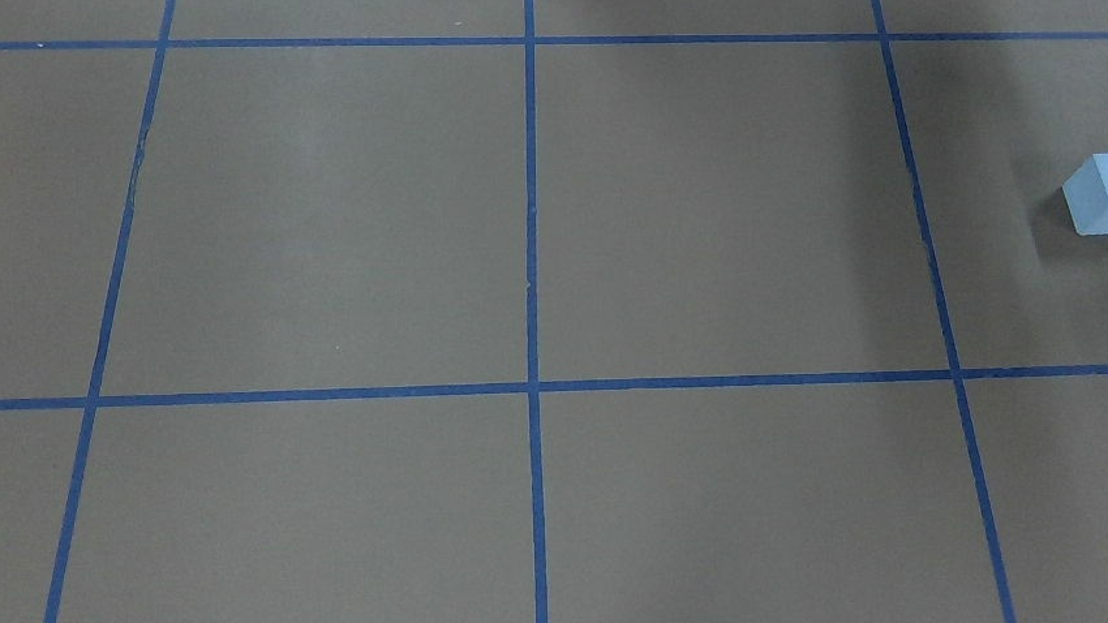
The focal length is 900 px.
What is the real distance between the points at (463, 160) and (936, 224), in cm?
49.1
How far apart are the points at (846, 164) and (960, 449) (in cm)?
31.1
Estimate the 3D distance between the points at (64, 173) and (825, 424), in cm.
78.6
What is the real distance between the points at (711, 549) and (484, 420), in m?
0.231
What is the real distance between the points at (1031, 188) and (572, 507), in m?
0.590
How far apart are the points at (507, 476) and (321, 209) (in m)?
0.327
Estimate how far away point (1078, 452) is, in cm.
83.6
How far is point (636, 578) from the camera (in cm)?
76.9
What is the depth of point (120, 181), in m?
0.901
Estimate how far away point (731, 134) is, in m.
0.961
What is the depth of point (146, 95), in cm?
94.2
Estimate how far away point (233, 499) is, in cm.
77.9
